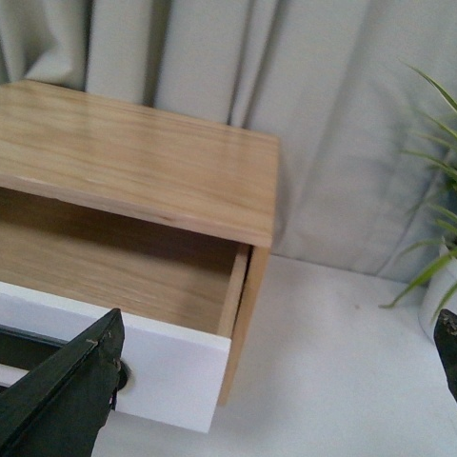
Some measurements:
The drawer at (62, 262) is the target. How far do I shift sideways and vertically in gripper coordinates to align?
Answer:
Shift 16.9 cm to the left and 12.2 cm down.
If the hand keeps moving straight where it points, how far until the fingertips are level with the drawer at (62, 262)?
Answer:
Around 20.3 cm to go.
